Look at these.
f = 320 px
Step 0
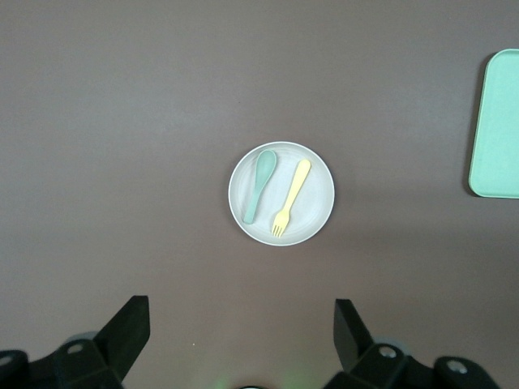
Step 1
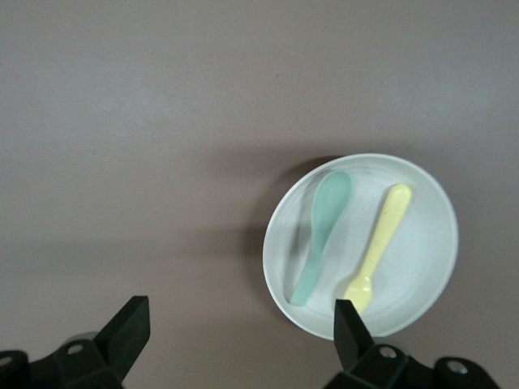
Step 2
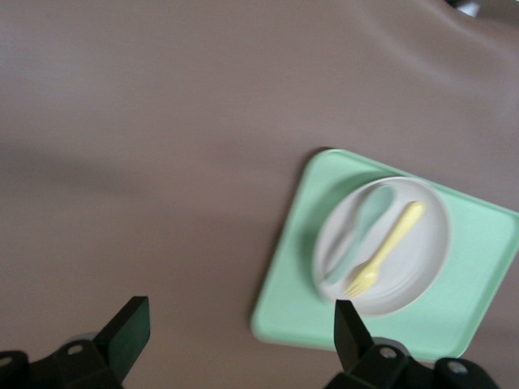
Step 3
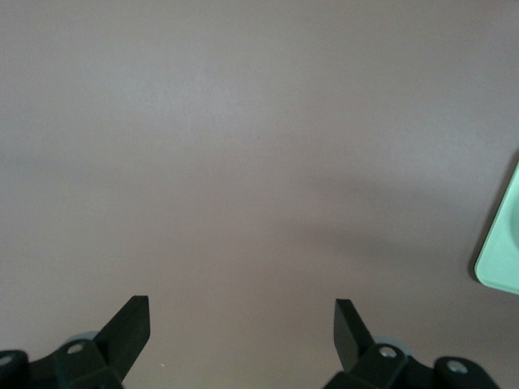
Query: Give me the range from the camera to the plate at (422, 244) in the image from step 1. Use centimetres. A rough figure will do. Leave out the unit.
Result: 34
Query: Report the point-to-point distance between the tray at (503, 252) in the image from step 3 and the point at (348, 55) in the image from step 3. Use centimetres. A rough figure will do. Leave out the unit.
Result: 45
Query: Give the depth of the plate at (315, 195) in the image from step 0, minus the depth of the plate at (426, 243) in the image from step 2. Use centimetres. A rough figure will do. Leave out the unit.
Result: 18
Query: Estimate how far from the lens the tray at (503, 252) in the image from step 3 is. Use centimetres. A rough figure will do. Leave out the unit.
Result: 57
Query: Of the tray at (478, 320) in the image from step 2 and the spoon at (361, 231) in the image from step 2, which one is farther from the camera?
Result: tray
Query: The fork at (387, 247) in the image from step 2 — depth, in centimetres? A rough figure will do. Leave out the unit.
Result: 41
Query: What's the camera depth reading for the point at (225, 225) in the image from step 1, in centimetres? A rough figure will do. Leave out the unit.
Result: 32
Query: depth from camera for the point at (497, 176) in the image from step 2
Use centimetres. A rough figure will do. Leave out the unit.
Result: 45
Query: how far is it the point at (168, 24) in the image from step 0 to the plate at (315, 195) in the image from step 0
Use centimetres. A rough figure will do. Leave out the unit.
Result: 42
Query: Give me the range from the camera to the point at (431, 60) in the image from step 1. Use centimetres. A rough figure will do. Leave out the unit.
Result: 31
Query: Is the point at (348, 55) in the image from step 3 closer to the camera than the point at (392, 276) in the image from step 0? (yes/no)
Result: Yes.
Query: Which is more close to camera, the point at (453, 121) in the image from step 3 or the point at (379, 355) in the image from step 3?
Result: point at (379, 355) in the image from step 3
